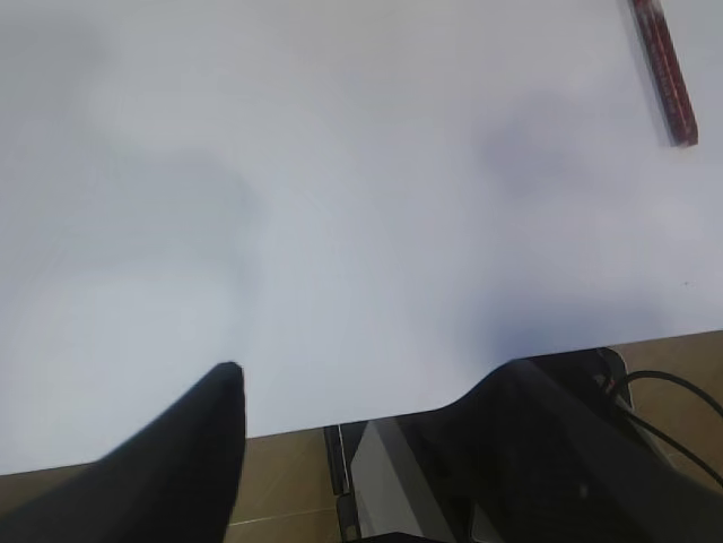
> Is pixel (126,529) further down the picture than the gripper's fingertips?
yes
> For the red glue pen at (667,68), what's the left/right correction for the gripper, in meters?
right 0.192 meters
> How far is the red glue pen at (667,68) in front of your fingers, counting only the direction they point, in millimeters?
about 279 millimeters
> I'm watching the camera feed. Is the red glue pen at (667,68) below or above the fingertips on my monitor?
above
